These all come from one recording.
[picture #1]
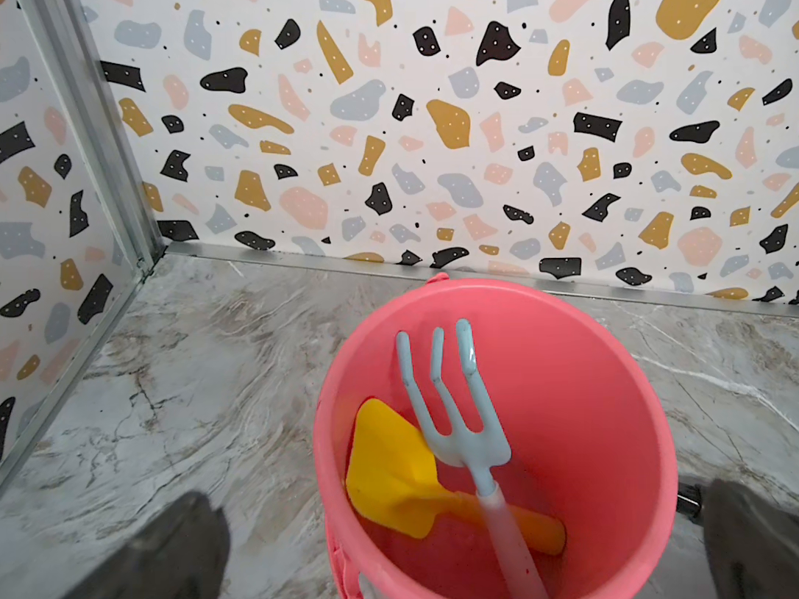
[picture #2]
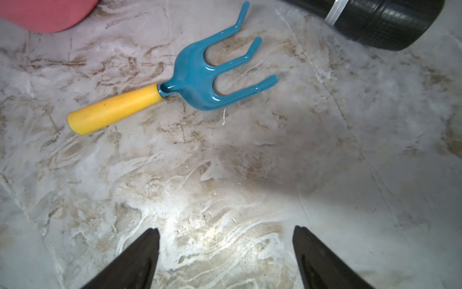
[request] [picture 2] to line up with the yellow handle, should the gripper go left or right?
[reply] left
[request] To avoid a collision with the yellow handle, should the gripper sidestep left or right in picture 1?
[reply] left
